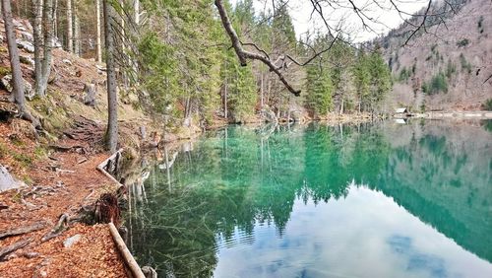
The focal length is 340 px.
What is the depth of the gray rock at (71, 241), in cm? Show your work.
Endpoints: (63, 246), (81, 234)
Real size ≈ 35.1 cm
Size in the image = sqrt((81 - 63)^2 + (246 - 234)^2) = 22 px
Distance from the camera = focal length * real size / size in the image = 340 * 35.1 / 22 = 542.5 cm
